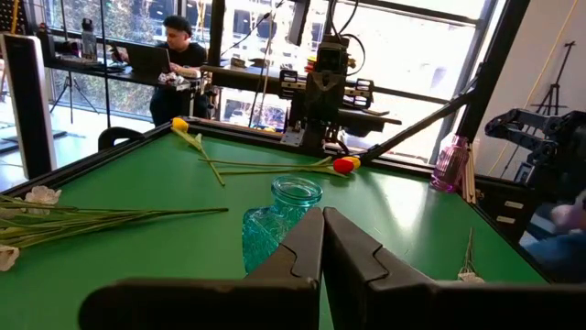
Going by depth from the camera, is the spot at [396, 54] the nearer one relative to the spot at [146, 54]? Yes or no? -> no
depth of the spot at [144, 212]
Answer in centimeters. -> 39.1
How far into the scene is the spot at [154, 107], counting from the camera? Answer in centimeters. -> 240.8
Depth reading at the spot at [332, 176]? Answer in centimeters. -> 66.7
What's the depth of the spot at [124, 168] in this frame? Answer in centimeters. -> 52.2
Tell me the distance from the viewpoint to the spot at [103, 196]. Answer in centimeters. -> 42.9
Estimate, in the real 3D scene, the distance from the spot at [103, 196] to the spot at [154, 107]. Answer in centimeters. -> 222.7
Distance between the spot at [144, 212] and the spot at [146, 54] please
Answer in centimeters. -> 225.0
